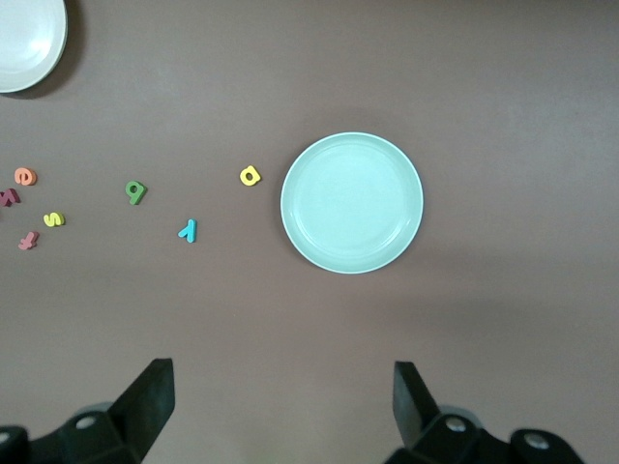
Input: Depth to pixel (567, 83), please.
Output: 0.507 m
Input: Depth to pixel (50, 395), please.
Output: 0.622 m
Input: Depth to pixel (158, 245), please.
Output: 0.567 m
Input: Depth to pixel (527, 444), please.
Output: 0.095 m
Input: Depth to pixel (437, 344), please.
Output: 0.586 m
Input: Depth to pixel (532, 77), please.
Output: 0.507 m
